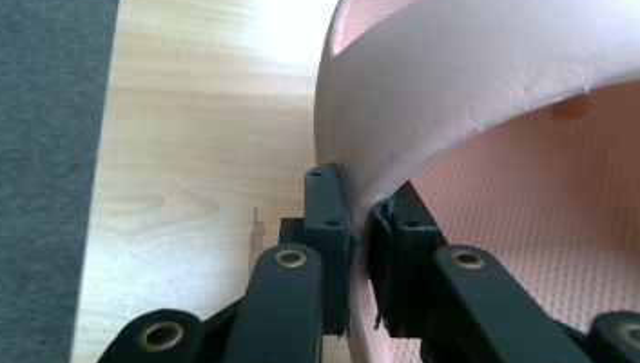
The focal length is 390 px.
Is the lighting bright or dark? Bright
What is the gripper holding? Edge of a pale pink item
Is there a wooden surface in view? Yes
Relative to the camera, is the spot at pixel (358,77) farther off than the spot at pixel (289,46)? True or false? false
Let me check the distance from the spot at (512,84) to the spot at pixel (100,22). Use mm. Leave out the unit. 1127
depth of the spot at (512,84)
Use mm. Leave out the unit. 81
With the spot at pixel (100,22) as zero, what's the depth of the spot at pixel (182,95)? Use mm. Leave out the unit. -759
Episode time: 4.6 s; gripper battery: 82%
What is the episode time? The episode time is 4.6 s.
